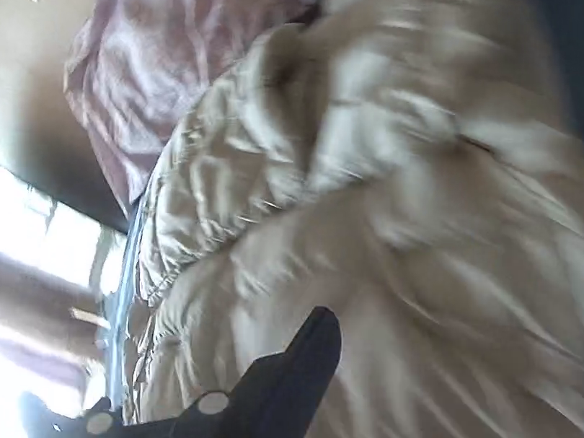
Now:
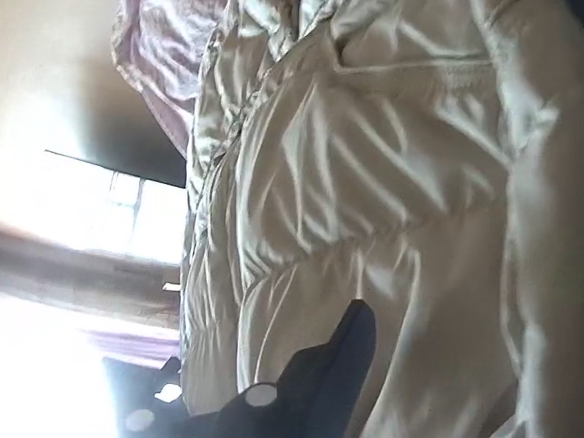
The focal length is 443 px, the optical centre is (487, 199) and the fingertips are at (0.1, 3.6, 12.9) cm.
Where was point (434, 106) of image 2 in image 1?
[533, 385]
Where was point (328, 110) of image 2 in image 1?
[406, 352]
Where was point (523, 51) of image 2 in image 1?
out of view
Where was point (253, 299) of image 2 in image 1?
out of view
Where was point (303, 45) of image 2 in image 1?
[331, 215]
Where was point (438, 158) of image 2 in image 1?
[533, 427]
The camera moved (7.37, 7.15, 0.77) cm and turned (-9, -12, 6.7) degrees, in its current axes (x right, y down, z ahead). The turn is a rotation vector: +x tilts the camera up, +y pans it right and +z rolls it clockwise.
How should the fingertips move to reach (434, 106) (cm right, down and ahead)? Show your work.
Same point in image 1: (533, 385)
Lens distortion: significant, but it mostly cancels in the depth
Corrected for the turn = (533, 385) rotated by (9, 12, -6.7) degrees = (643, 303)
Shift in x = 643 - 434 = 209 px
Pixels from centre = 643 - 487 = 156 px
Depth = (focal length * move right - pixels from centre * move ahead) / shift = (443 * 7.37 - 156 * 0.77) / 209 = (3264.91 - 120.12) / 209 = 3144.79 / 209 = 15.0 cm
Right of the camera = (x - centre x) * depth / focal length = (434 - 487) * 15.0 / 443 = -1.8 cm
Down from the camera = (y - centre y) * depth / focal length = (106 - 199) * 15.0 / 443 = -3.1 cm
From the fingertips = (right, down, depth) - fingertips = (-1.8, -3.1, 15.0) - (0.1, 3.6, 12.9) = (-1.9, -6.7, 2.1) cm
Would the fingertips close on that exact spot? no
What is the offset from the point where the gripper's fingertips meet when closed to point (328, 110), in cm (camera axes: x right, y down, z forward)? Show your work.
Same point in image 1: (406, 352)
Lens distortion: small
Corrected for the turn = (406, 352) rotated by (9, 12, -6.7) degrees = (514, 279)
Shift in x = 514 - 328 = 186 px
Pixels from centre = 514 - 487 = 27 px
Depth = (focal length * move right - pixels from centre * move ahead) / shift = (443 * 7.37 - 27 * 0.77) / 186 = (3264.91 - 20.79) / 186 = 3244.12 / 186 = 17.4 cm
Right of the camera: about -6.7 cm
Down from the camera: about -3.8 cm
From the fingertips = (right, down, depth) - fingertips = (-6.7, -3.8, 17.4) - (0.1, 3.6, 12.9) = (-6.8, -7.4, 4.5) cm
Would the fingertips close on that exact spot? no
